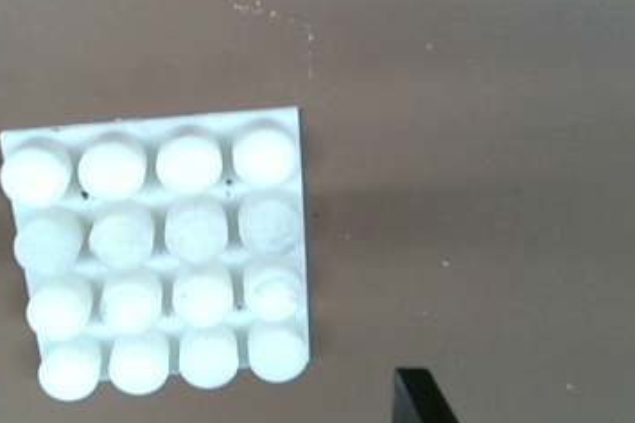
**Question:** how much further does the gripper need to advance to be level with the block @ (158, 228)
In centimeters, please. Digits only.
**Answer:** 14.9

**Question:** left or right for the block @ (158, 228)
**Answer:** left

